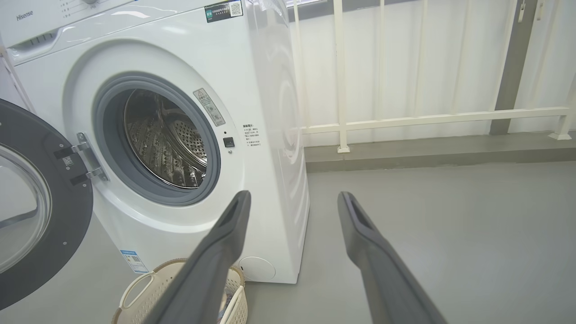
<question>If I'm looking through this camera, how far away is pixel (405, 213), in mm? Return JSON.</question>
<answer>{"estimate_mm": 906}</answer>
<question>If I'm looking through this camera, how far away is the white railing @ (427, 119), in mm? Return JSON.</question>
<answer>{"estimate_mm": 1213}</answer>
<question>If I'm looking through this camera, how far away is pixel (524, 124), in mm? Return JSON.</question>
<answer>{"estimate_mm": 1184}</answer>
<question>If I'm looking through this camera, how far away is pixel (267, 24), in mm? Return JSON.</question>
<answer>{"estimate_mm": 461}</answer>
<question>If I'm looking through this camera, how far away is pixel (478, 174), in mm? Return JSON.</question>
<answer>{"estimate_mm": 1070}</answer>
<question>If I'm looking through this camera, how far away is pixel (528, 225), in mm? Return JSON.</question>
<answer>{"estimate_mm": 739}</answer>
